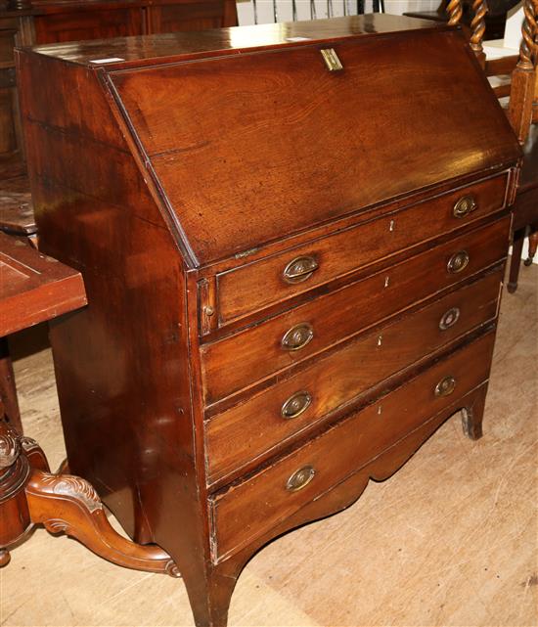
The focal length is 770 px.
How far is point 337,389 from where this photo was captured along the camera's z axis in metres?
1.98

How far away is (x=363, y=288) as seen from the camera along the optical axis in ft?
6.20

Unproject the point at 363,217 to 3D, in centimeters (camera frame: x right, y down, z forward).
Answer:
(22, -22, 178)

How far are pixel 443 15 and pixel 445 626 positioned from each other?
16.9ft

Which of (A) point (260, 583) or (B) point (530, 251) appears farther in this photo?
(B) point (530, 251)

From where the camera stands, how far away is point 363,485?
223cm

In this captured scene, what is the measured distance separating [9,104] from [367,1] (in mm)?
3382

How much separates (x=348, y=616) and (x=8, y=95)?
2958mm

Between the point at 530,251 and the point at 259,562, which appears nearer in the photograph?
the point at 259,562

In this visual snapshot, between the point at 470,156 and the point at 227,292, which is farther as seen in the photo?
the point at 470,156

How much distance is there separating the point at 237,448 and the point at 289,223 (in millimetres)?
522

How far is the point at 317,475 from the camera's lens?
80.4 inches

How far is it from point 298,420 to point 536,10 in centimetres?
155

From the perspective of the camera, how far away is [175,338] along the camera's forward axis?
1.57 meters

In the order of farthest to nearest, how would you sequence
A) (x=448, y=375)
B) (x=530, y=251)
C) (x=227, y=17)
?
(x=227, y=17)
(x=530, y=251)
(x=448, y=375)

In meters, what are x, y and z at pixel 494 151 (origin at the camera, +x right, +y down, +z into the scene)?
(0.63, -0.45, 2.15)

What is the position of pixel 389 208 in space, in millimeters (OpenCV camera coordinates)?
(288, -250, 1845)

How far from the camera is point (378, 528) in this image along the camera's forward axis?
2.32 meters

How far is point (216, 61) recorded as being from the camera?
1.64m

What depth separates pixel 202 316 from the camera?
4.99 ft

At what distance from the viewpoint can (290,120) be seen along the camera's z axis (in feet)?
5.62

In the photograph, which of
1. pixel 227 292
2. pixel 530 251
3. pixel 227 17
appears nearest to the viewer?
pixel 227 292

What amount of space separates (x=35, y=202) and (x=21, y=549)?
1043mm
